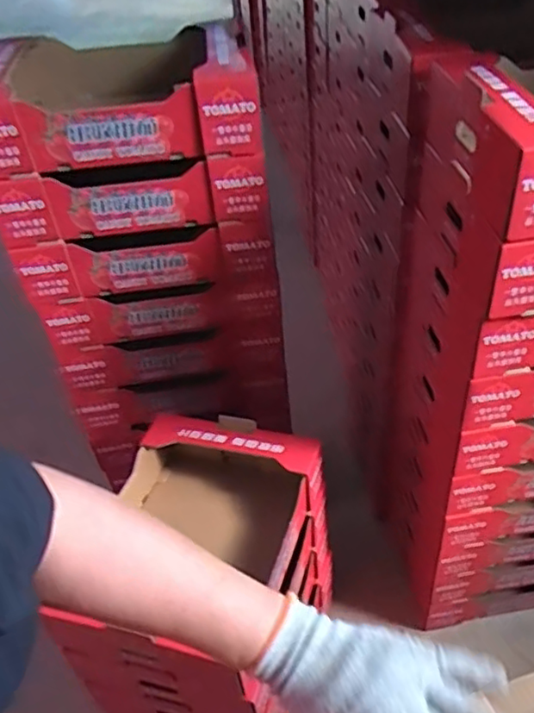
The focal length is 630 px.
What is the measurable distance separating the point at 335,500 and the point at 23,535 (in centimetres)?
135.3

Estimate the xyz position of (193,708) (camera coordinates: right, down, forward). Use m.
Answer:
(-0.111, 0.525, 0.905)

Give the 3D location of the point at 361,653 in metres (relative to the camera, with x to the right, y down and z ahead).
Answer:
(0.057, 0.181, 0.367)

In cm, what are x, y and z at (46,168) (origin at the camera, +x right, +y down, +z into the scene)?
(-29.6, -25.0, 90.7)

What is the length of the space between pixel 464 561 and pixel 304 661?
860mm

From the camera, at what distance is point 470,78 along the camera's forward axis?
28.45 inches

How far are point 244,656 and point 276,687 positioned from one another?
0.03 meters

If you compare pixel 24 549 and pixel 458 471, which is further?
pixel 458 471

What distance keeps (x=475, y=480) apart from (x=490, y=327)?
309 millimetres

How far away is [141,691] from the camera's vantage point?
906 millimetres

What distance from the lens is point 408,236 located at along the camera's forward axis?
1.04 metres

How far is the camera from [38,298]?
1035 mm

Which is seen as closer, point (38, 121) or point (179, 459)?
point (38, 121)

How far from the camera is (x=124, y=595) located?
345 millimetres

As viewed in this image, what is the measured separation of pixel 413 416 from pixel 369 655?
0.85 metres

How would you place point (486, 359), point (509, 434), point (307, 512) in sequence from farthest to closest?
1. point (307, 512)
2. point (509, 434)
3. point (486, 359)

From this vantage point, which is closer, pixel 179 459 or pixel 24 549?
pixel 24 549

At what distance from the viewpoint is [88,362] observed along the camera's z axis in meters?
1.12

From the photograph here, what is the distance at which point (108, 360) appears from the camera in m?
1.14

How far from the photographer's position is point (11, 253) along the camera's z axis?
974mm

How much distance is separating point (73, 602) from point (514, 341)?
2.077ft

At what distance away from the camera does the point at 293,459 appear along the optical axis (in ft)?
3.32

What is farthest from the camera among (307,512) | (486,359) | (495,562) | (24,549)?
(495,562)
